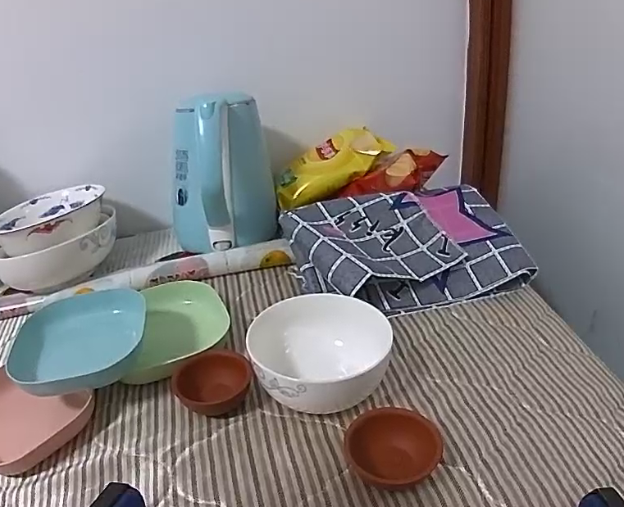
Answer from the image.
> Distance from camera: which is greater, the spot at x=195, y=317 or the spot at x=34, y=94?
spot at x=34, y=94
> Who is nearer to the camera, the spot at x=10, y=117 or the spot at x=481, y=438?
spot at x=481, y=438
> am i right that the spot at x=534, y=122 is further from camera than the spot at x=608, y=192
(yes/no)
Yes
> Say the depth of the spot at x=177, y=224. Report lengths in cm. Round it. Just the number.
67
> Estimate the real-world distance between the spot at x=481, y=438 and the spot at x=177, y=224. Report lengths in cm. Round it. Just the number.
48
